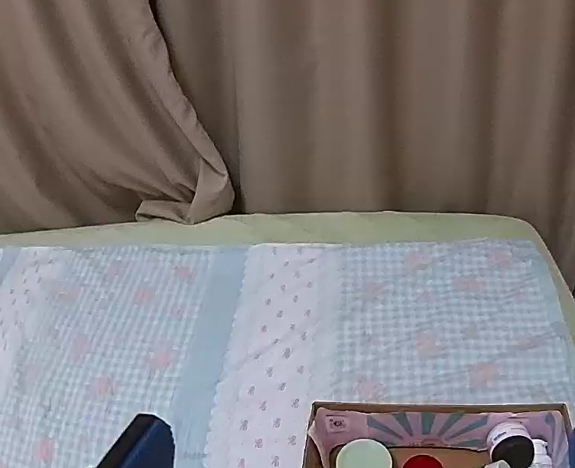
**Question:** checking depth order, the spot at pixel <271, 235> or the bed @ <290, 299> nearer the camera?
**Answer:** The bed @ <290, 299> is closer.

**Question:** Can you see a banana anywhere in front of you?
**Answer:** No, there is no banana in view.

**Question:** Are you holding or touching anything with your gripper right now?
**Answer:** No, I can't see anything held or touched by my gripper.

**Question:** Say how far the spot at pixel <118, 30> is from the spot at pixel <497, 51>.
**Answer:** Roughly 73.0 centimeters.

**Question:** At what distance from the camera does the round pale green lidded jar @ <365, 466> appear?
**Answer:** Looks like 50.3 centimeters.

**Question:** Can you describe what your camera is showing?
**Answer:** I see a patterned, pastel cover spread over a pale green surface, with brown curtains behind it and an open box of small containers at the lower right.

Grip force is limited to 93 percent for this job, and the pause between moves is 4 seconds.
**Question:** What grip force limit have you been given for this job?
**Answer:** My grip force limit is 93 percent.

